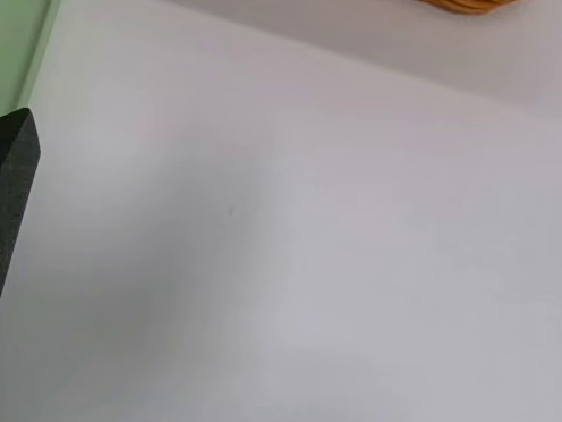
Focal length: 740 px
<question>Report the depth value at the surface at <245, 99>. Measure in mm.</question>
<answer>292 mm</answer>
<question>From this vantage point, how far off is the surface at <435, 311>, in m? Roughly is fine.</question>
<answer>0.29 m</answer>
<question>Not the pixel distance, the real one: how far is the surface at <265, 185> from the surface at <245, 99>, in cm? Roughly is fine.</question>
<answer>4 cm</answer>
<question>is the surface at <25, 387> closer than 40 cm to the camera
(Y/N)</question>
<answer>Y</answer>
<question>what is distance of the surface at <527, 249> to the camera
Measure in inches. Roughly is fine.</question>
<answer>12 in</answer>
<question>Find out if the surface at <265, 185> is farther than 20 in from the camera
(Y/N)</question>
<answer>N</answer>
